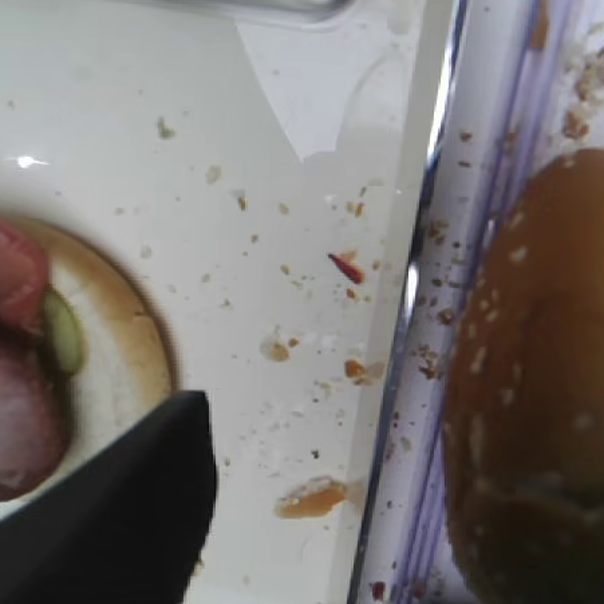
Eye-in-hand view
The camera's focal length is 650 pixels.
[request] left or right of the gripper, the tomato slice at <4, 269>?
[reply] left
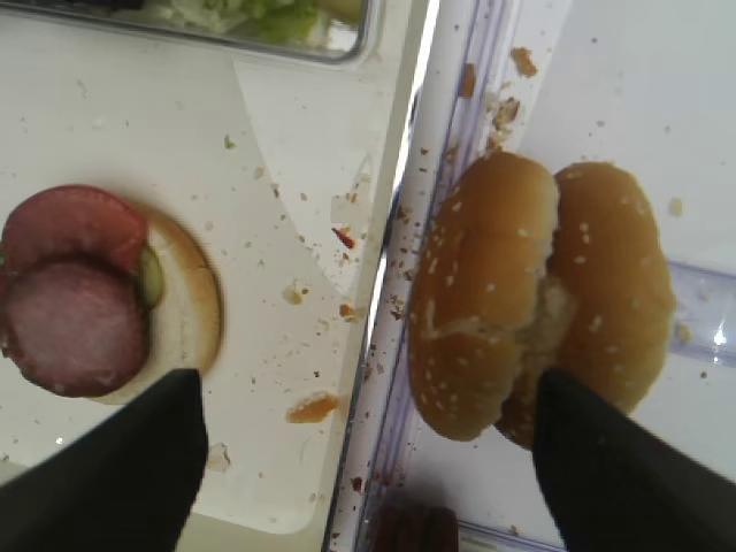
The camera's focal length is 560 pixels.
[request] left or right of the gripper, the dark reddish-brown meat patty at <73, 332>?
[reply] left
